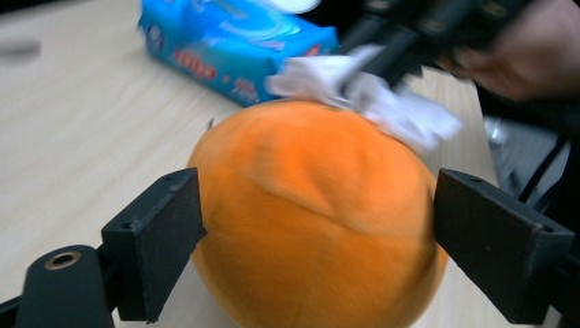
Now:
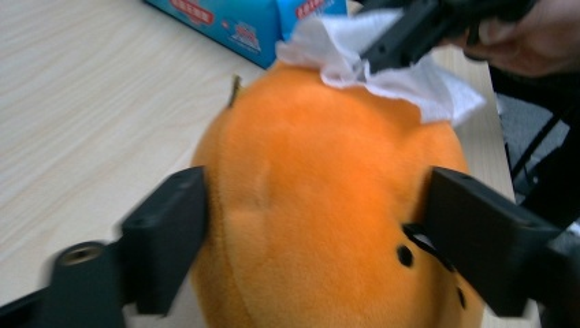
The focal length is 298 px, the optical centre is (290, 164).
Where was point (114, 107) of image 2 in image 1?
[122, 159]
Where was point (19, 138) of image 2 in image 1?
[35, 192]
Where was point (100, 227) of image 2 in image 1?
hidden
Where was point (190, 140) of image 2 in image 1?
hidden
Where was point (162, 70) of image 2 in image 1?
[168, 122]
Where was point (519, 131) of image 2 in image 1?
[525, 159]
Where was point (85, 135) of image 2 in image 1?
[95, 188]
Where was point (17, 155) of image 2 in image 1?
[32, 208]
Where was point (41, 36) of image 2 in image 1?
[61, 94]
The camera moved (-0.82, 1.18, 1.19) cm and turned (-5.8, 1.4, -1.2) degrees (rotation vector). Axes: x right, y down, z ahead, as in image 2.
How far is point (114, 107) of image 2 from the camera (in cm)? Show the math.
Match in image 1: (122, 159)
Lens distortion: small
Without the rotation = (122, 159) rotated by (5.8, -1.4, 1.2) degrees = (111, 125)
Disparity in y = 125 − 107 = 18 px
Pixels from centre = 125 − 164 = -39 px
Depth = (focal length × move down − pixels from centre × move ahead) / disparity = (298 × 1.18 − (-39) × 1.19) / 18 = (351.64 − (-46.41)) / 18 = 398.05 / 18 = 22.1 cm
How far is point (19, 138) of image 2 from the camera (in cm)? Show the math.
Match in image 1: (35, 192)
Lens distortion: small
Without the rotation = (35, 192) rotated by (5.8, -1.4, 1.2) degrees = (23, 157)
Disparity in y = 157 − 138 = 19 px
Pixels from centre = 157 − 164 = -7 px
Depth = (focal length × move down − pixels from centre × move ahead) / disparity = (298 × 1.18 − (-7) × 1.19) / 19 = (351.64 − (-8.33)) / 19 = 359.97 / 19 = 18.9 cm
